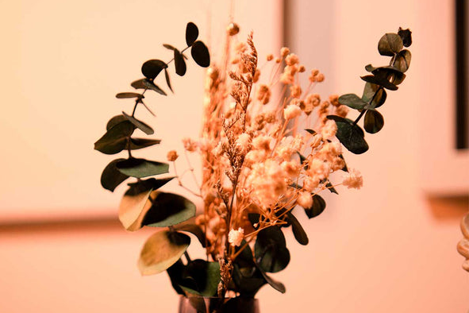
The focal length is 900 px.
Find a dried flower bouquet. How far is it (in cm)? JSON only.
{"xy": [242, 160], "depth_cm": 42.0}
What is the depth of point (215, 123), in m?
0.459
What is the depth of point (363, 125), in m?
0.445
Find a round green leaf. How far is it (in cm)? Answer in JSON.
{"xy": [162, 251], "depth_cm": 44.6}
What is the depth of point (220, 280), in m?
0.438
